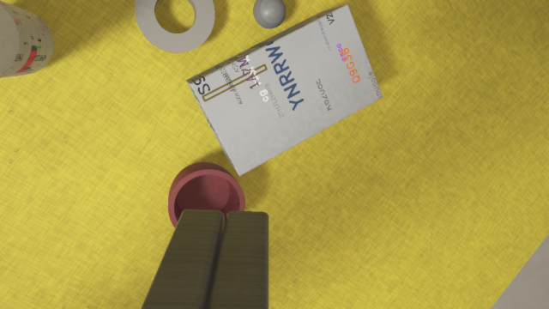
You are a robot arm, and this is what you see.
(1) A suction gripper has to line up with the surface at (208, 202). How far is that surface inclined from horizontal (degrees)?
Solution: 0°
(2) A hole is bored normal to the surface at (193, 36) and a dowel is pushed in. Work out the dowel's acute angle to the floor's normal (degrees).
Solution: 0°
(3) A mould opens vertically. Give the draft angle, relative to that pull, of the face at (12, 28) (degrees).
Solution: 1°
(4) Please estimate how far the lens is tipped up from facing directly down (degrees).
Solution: 20°
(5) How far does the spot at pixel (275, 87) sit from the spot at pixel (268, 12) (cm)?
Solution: 6 centimeters
